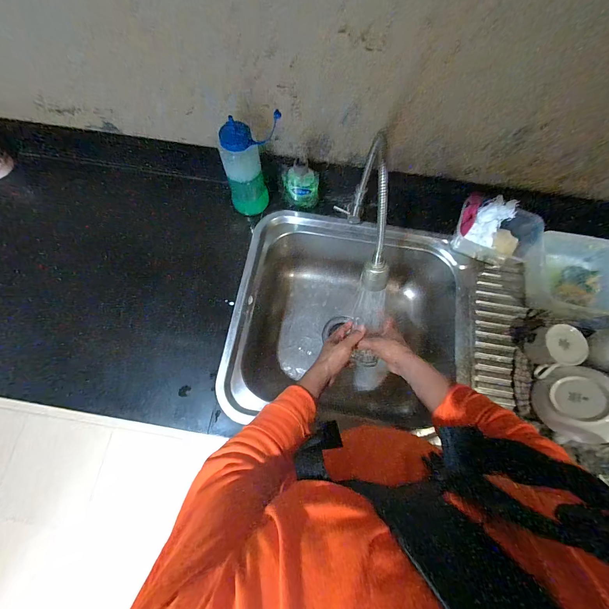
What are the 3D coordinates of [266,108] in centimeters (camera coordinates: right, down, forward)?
(-7.3, -37.7, 58.4)

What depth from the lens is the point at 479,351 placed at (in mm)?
662

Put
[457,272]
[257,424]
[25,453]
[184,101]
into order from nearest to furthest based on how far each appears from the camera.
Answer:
[257,424], [184,101], [457,272], [25,453]

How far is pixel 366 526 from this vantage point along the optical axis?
0.228 metres

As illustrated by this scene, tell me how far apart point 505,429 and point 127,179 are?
3.146ft

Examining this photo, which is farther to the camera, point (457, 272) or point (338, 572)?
point (457, 272)

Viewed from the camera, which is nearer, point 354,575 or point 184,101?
point 354,575

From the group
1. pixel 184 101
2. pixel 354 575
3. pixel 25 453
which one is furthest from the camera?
pixel 25 453

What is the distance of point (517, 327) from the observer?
0.665 metres

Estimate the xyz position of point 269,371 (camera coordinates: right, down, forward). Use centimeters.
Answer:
(-9.3, 17.7, 80.3)

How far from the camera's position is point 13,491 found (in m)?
1.451

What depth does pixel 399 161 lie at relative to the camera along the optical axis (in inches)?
25.59

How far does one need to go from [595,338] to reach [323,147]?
68.2cm

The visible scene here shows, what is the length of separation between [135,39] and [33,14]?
185 mm

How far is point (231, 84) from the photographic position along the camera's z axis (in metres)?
0.549

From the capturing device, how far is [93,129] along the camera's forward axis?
70.4 centimetres

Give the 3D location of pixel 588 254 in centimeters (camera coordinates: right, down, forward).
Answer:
(63.6, -11.2, 68.0)

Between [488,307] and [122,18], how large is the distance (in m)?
0.889

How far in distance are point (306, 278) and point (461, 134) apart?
19.36 inches

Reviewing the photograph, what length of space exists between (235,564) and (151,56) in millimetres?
755

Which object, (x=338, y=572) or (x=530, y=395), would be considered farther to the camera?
(x=530, y=395)

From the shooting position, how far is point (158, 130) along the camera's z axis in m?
0.678

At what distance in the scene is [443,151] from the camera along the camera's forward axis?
0.615m
